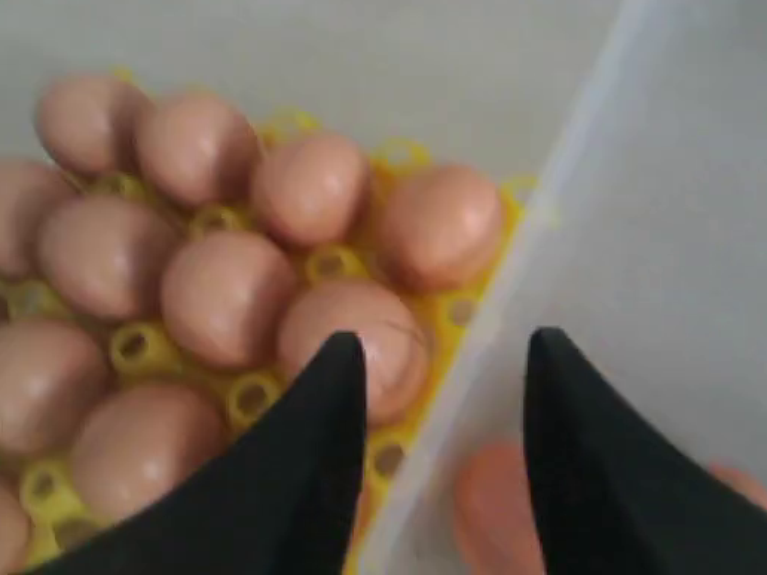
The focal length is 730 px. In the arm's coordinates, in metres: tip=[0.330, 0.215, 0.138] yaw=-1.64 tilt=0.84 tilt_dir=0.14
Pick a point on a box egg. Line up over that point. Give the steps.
Box egg: pixel (492, 516)
Spot straight below the gripper: (515, 456)
Error right in the image ≈ -0.006 m
Error up in the image ≈ -0.016 m
Image right, in the arm's axes = (cos(yaw), sin(yaw)) = (cos(-1.64), sin(-1.64)) = (-0.069, -0.998)
Image up, in the arm's axes = (-sin(yaw), cos(yaw)) = (0.998, -0.069)
Move = error right * image right + error up * image up = -0.006 * (-0.069, -0.998) + (-0.016) * (0.998, -0.069) = (-0.016, 0.007) m
Goal = tip + move = (0.330, 0.215) + (-0.016, 0.007) = (0.314, 0.222) m
Length of the move = sqrt((-0.016)^2 + 0.007^2) = 0.017 m
Lined up to begin with (within 0.02 m)? 0.017 < 0.02, so yes
